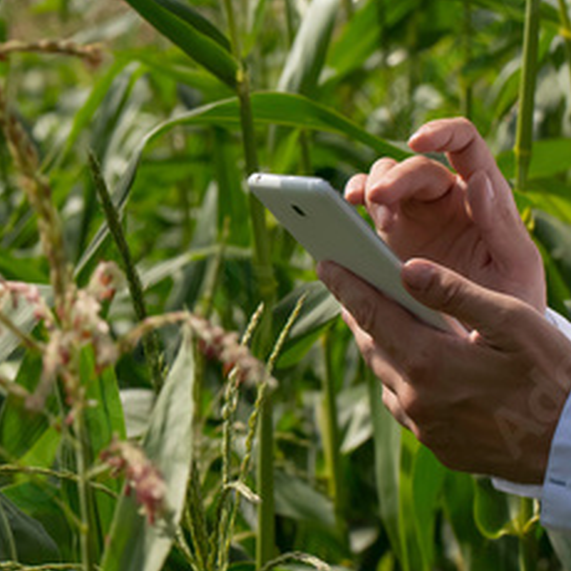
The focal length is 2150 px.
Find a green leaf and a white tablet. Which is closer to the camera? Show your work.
Green leaf: at (261, 115), depth ≈ 176.6 cm
White tablet: at (338, 237), depth ≈ 144.8 cm
Comparison: 144.8 < 176.6
Closer: white tablet
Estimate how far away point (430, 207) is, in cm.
163.2
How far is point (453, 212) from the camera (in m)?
1.64
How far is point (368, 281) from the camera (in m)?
1.49
